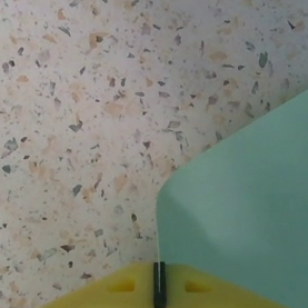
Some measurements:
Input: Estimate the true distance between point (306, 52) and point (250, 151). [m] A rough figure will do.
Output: 0.04 metres
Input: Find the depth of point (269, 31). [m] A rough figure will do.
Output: 0.14 metres
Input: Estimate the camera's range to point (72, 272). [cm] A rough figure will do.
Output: 12 centimetres
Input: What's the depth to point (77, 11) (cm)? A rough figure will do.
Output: 12 centimetres
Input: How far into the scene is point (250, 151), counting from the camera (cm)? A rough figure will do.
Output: 13 centimetres
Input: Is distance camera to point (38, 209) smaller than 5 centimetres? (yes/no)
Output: no
